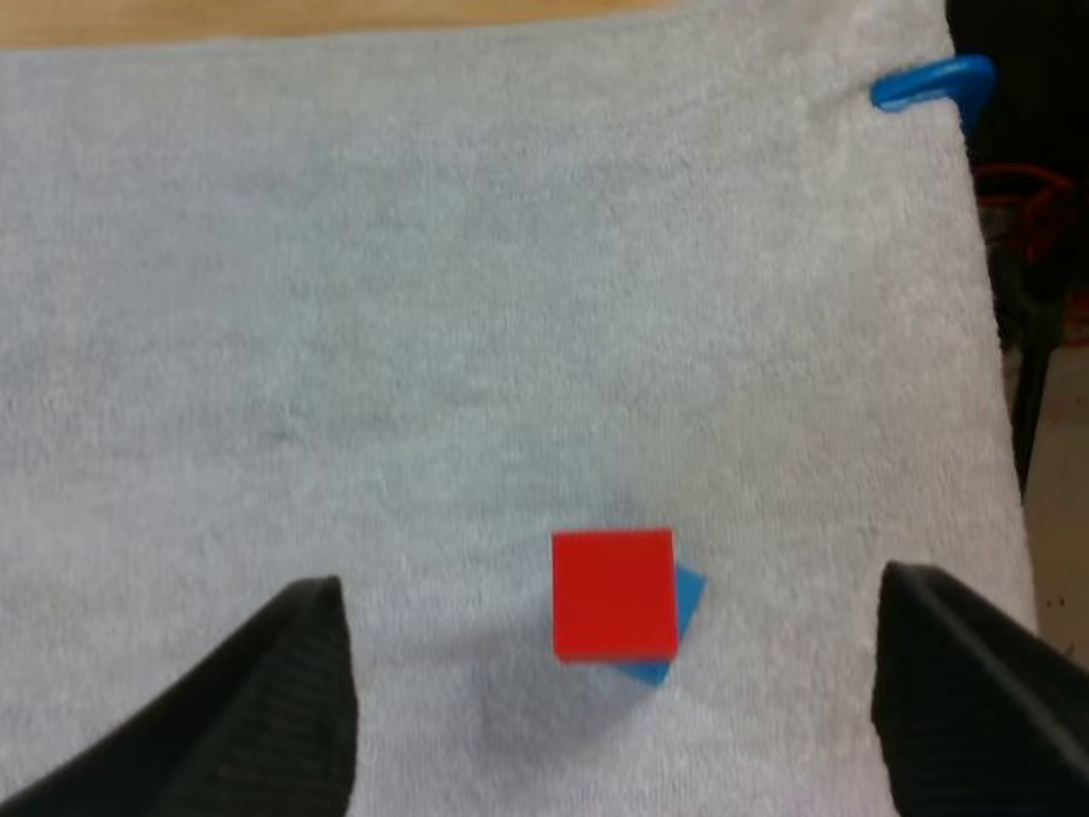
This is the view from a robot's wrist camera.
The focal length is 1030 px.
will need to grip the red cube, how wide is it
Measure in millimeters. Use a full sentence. The span of the red cube from edge to edge is 38 mm.
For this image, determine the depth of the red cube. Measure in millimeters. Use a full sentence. From where the picture was taken, the red cube is about 324 mm away.
